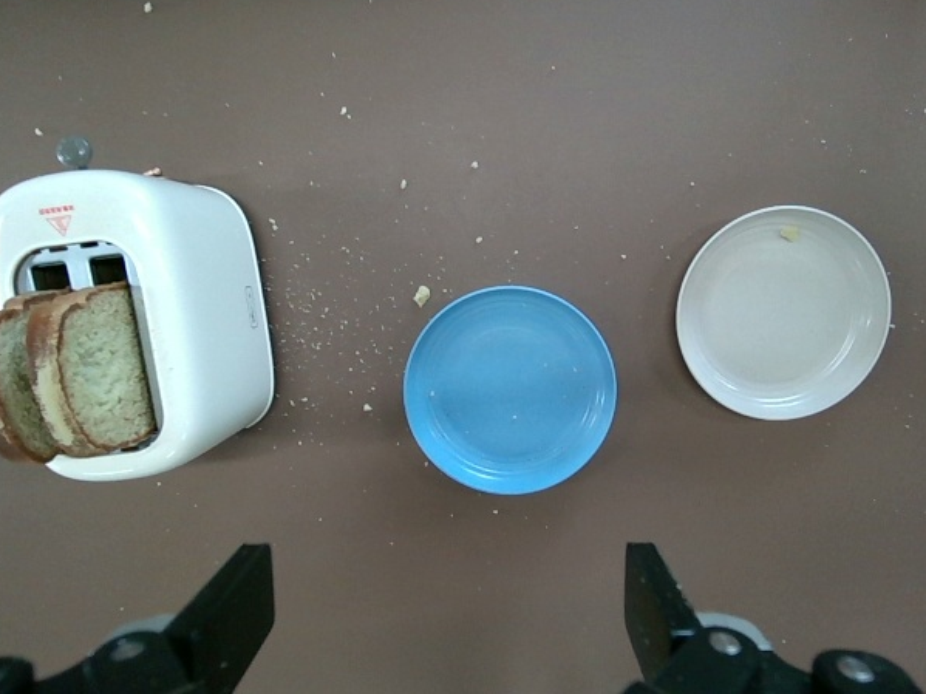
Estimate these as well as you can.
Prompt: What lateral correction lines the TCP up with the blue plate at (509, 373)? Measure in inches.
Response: Looks like 1.1 in right.

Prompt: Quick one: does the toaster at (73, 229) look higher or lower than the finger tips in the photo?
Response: In the photo, the toaster at (73, 229) appears higher than the finger tips.

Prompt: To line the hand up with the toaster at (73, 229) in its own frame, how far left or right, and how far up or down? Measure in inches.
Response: It's 10.8 in left and 4.3 in up in the gripper's frame.

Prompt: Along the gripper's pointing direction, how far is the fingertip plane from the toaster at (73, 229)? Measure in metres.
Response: 0.252 m more.

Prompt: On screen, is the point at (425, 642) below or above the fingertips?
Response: In the photo, the point at (425, 642) is below the fingertips.

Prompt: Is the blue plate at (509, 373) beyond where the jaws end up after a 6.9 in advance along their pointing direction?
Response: yep

